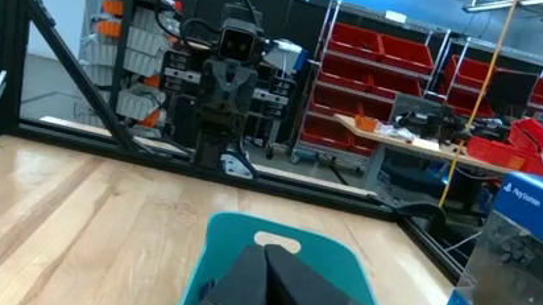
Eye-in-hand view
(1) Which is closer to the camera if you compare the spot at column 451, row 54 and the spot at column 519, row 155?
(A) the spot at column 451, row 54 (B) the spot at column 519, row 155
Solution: B
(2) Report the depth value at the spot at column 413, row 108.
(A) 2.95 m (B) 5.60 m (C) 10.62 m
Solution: A
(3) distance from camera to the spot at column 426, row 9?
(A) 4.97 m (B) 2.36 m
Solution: A
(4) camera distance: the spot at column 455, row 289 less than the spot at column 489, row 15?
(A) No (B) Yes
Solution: B
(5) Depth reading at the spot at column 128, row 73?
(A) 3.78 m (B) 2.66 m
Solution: B
